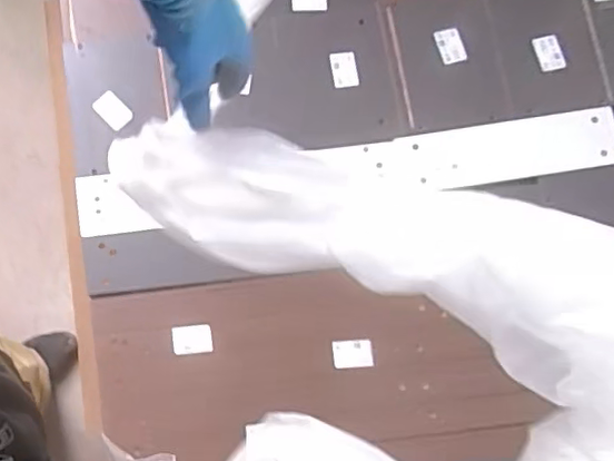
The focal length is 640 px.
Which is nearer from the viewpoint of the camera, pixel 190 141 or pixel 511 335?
pixel 511 335

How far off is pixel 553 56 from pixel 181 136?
3.071 ft

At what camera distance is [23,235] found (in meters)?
1.33

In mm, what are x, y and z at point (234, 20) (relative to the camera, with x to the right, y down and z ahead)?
(-59, -155, 492)

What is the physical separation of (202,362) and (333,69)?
55.7cm

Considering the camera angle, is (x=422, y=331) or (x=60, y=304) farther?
(x=60, y=304)

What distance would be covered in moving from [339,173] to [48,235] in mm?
1039

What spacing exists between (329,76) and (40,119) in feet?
2.27

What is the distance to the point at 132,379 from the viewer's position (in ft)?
3.24

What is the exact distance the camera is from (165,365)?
3.277 ft

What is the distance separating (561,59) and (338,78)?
0.38 m

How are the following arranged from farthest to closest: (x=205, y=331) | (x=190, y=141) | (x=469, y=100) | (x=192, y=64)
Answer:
(x=469, y=100), (x=205, y=331), (x=190, y=141), (x=192, y=64)

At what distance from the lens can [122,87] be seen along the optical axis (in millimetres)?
1084

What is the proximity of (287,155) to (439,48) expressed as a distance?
2.639 feet

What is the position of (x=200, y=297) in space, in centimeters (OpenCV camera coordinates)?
(-17.5, 10.8, 101.7)

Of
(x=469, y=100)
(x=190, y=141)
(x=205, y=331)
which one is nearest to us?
(x=190, y=141)

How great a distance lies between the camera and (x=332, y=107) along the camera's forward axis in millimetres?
1193

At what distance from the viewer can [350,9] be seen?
1231 mm

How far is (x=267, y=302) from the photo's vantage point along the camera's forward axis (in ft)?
3.38

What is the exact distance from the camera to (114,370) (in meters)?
0.98

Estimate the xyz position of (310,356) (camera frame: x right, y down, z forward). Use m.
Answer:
(-0.001, 0.204, 1.045)
